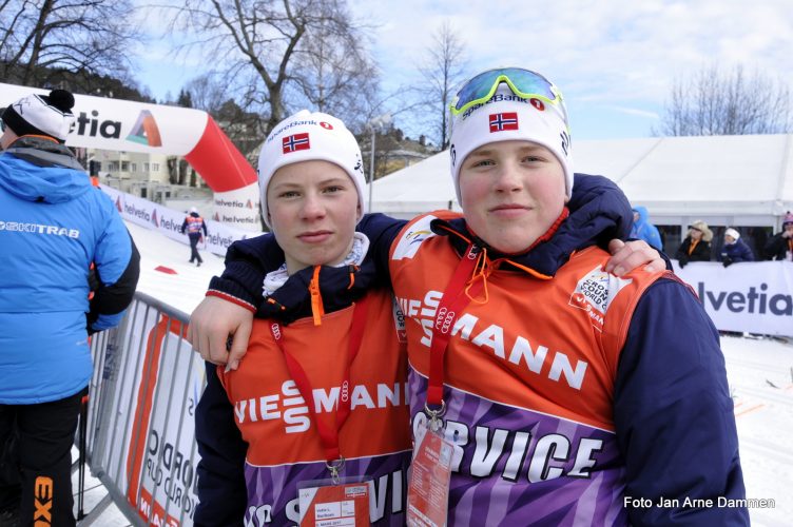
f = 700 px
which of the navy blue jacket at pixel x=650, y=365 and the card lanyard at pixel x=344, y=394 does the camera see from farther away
My answer is the card lanyard.
